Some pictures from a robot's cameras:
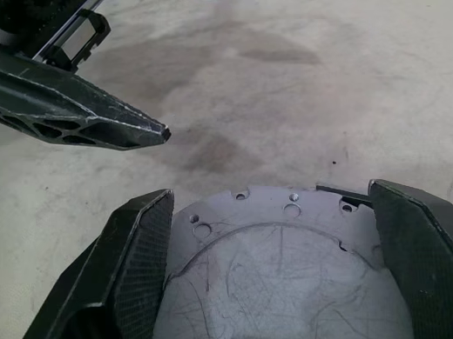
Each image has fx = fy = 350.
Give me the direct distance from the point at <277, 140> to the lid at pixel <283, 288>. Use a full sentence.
The real-world distance between the point at <277, 140> and the lid at pixel <283, 288> is approximately 7.7 centimetres.
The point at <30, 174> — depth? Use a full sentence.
The point at <30, 174> sits 15.8 centimetres from the camera.
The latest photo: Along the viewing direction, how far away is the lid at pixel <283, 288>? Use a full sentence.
From the lens, the lid at pixel <283, 288> is about 8.5 centimetres away.
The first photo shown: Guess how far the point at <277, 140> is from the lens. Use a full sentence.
The point at <277, 140> has a depth from the camera of 14.9 centimetres.
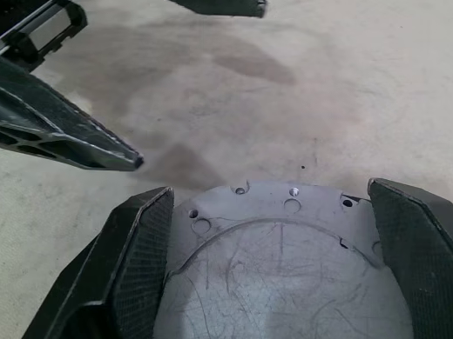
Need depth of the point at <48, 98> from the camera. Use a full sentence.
Along the camera's viewing axis, the point at <48, 98> is 8.2 centimetres out.
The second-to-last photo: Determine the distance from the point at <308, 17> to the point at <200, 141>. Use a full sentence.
From the point at <308, 17> to the point at <200, 141> it is 10.8 centimetres.
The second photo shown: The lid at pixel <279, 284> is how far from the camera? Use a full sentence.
From where the picture was taken, the lid at pixel <279, 284> is about 8.8 centimetres away.
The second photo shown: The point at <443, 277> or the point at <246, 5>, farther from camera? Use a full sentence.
Between the point at <443, 277> and the point at <246, 5>, the more distant from the lens is the point at <246, 5>.
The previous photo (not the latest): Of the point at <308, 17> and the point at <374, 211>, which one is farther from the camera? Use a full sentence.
Between the point at <374, 211> and the point at <308, 17>, the more distant from the lens is the point at <308, 17>.
